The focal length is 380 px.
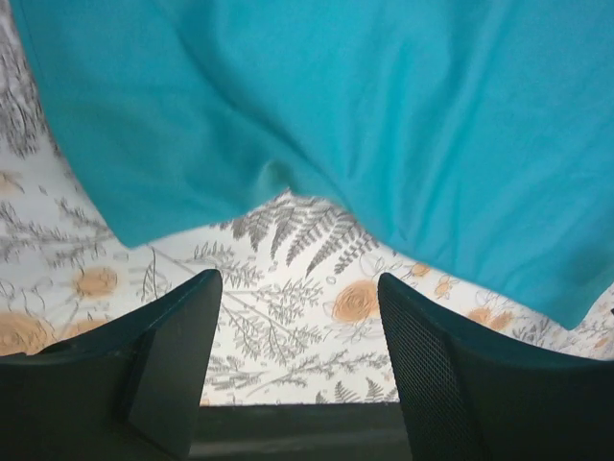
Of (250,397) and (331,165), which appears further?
(250,397)

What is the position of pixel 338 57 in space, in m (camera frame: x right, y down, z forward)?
(0.018, -0.080, 0.170)

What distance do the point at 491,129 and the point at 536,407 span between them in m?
0.222

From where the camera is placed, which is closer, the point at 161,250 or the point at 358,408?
the point at 161,250

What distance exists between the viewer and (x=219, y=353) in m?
0.259

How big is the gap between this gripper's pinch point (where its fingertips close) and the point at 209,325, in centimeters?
3.7

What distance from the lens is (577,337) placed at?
0.466 meters

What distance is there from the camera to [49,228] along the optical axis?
0.578 ft

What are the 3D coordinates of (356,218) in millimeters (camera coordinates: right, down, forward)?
(36, -10, 238)

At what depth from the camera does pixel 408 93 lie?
0.196 meters

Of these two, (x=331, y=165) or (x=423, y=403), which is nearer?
(x=423, y=403)

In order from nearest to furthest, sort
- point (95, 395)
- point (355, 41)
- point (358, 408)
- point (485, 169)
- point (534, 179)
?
point (95, 395) < point (355, 41) < point (485, 169) < point (534, 179) < point (358, 408)

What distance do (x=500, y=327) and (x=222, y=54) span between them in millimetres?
374

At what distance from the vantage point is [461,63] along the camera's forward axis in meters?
0.198

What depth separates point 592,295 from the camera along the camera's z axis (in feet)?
1.322

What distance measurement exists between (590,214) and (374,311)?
0.714ft

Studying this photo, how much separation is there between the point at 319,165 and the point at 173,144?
0.223ft

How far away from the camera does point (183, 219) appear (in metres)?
0.189

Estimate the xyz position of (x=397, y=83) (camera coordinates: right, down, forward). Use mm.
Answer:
(50, -76, 189)

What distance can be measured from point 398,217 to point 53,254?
0.631ft

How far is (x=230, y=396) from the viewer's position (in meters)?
0.288

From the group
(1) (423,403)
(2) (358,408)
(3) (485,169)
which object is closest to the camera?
(1) (423,403)

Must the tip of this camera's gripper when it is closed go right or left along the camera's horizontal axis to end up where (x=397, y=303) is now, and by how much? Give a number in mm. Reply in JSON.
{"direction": "right", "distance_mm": 32}

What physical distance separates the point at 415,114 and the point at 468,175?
72 millimetres

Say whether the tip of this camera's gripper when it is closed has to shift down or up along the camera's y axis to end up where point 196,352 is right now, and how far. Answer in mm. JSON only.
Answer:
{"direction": "down", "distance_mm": 19}

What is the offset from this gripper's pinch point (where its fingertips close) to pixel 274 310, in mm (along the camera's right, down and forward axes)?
(-15, 34, 107)

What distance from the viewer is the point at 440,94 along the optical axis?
0.203 meters
